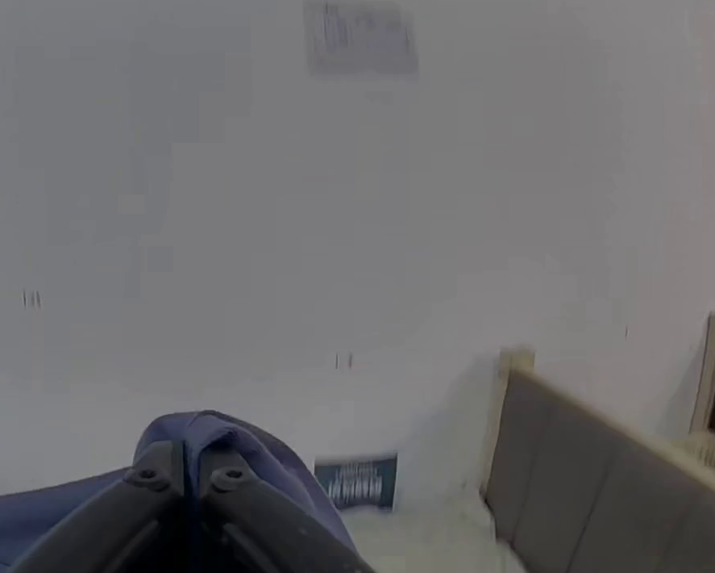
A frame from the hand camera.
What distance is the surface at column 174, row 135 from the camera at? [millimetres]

754

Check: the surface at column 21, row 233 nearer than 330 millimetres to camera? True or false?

False.

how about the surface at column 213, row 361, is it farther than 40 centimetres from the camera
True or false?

True.

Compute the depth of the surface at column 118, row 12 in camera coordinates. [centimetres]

69.2

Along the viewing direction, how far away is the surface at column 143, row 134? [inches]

29.1

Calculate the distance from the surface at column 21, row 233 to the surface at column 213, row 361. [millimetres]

454

